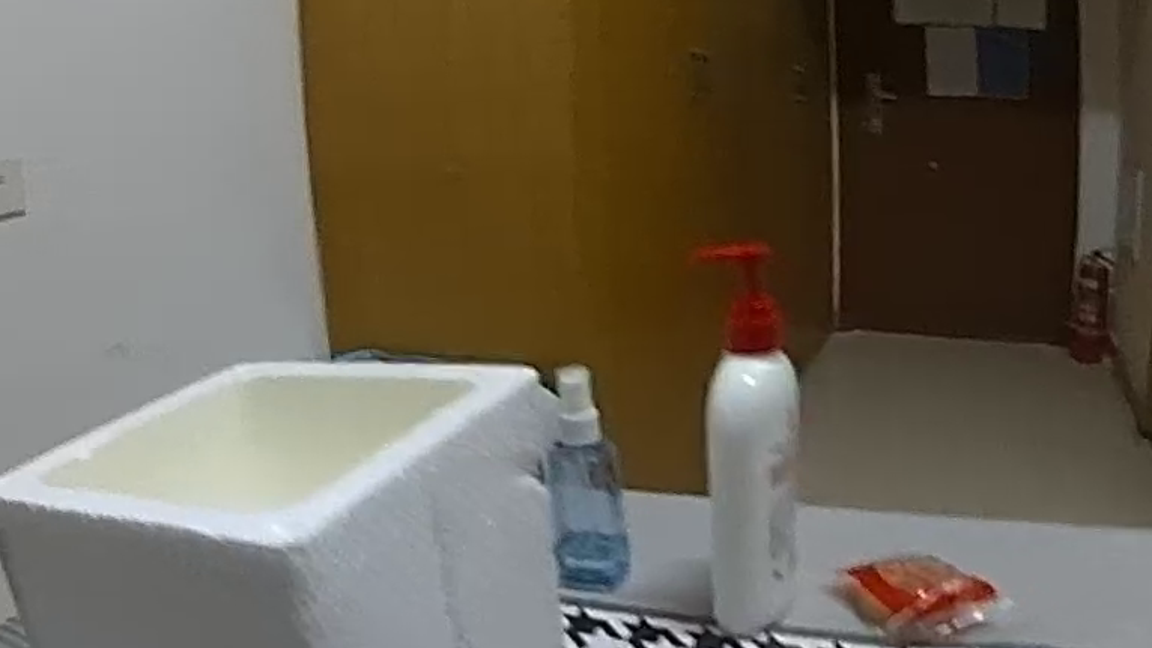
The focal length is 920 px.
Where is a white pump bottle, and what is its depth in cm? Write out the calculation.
Pixel: (755, 468)
Endpoints: (704, 438), (799, 437)
Size in the image = √((799 - 704)² + (438 - 437)²) = 95 px
Physical size ≈ 4.9 cm
Depth = focal length × physical size / size in the image = 920 × 4.9 / 95 = 47.5 cm
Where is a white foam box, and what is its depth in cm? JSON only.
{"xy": [294, 603], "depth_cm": 24.5}
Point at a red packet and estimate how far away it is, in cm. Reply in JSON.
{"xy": [918, 596], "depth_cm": 46.8}
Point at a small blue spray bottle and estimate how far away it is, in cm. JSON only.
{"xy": [587, 505], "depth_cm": 52.8}
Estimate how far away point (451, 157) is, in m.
1.58
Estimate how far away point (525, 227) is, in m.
1.58
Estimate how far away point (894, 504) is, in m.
2.39
